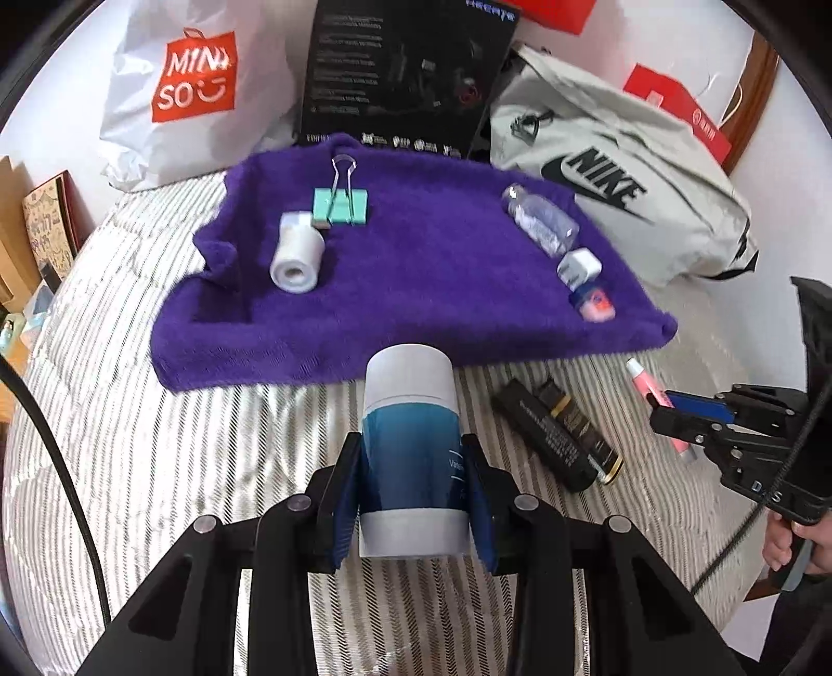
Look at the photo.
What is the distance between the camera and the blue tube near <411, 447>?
3.7 in.
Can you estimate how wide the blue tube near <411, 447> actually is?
1.3 in.
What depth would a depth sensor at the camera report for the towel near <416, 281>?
8.2 in.
